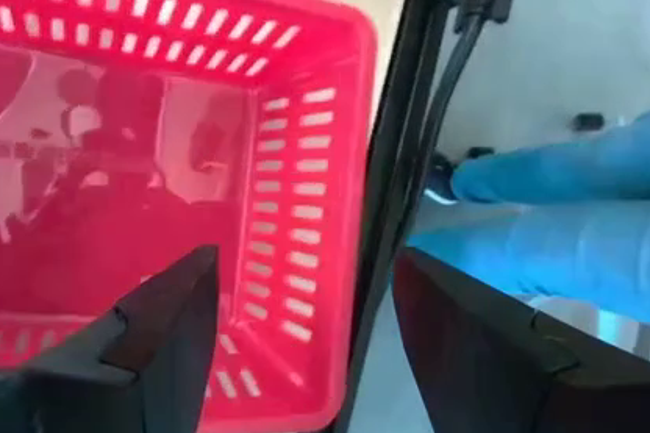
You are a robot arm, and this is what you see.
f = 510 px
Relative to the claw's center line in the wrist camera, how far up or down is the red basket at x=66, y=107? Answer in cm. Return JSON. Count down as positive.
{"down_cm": -2.2}
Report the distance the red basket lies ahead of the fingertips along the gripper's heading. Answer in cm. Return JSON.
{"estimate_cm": 6.6}
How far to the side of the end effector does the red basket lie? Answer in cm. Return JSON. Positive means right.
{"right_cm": -7.6}
